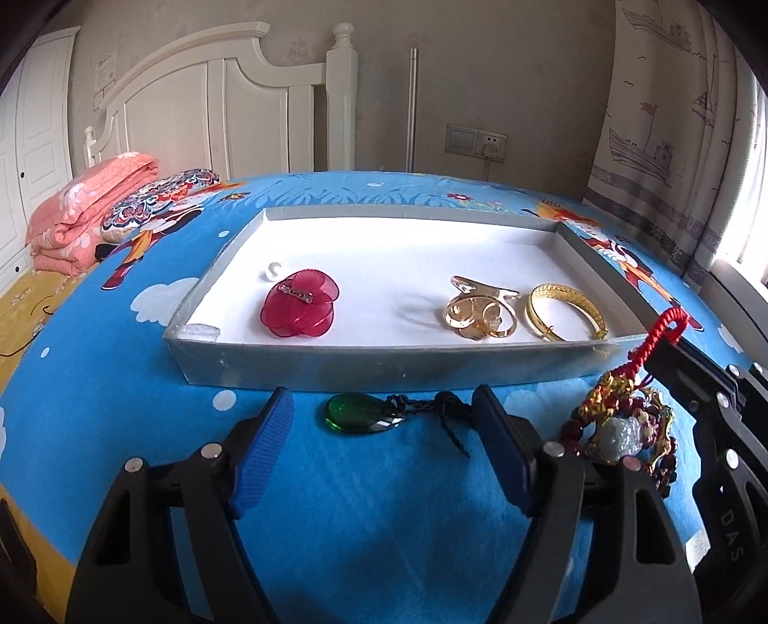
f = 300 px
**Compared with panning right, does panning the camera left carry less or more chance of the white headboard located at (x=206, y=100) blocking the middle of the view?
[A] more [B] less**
A

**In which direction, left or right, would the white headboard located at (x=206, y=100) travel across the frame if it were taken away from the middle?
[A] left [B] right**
A

